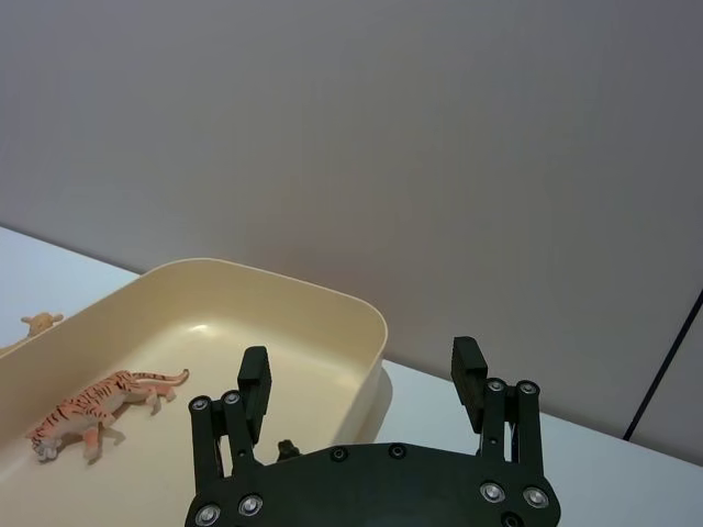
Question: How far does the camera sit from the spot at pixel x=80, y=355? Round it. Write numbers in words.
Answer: thirty-seven centimetres

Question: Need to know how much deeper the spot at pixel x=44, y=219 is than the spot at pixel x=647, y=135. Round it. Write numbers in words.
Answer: thirty-three centimetres

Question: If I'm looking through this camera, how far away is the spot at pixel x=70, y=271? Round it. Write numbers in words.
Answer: fifty-five centimetres

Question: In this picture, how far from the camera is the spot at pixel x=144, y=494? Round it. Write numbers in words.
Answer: thirty-one centimetres

